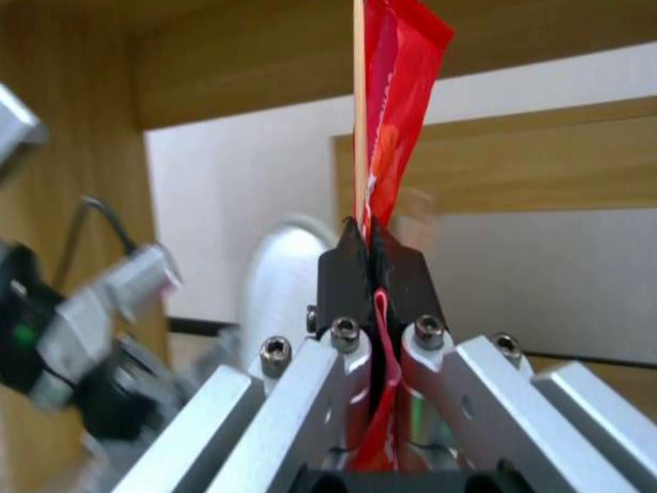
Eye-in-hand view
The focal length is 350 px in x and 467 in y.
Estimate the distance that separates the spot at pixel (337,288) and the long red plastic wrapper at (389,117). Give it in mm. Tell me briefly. Looks like 66 mm.
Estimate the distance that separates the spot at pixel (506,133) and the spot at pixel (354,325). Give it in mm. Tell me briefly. Looks like 394 mm.
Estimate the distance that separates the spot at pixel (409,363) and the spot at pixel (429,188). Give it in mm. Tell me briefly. Looks like 390 mm.
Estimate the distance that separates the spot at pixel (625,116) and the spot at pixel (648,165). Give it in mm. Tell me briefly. Looks like 45 mm.
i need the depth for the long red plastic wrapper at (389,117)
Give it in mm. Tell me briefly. Estimated at 146 mm.
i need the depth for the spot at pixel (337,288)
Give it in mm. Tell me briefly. Its depth is about 110 mm.
